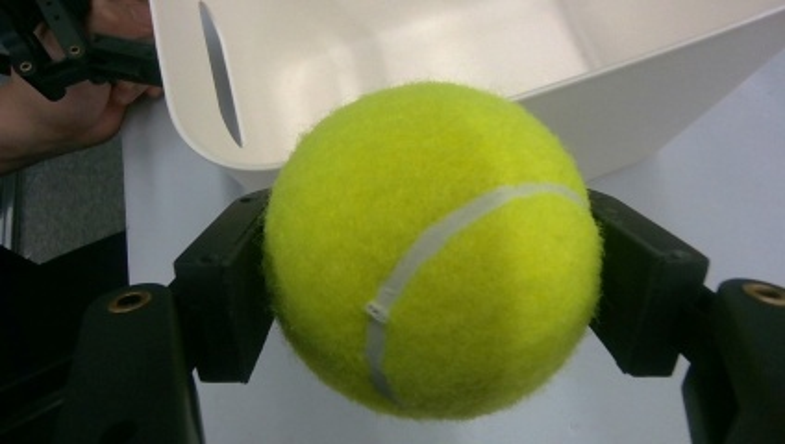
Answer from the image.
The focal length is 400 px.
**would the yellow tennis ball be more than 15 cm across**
nope

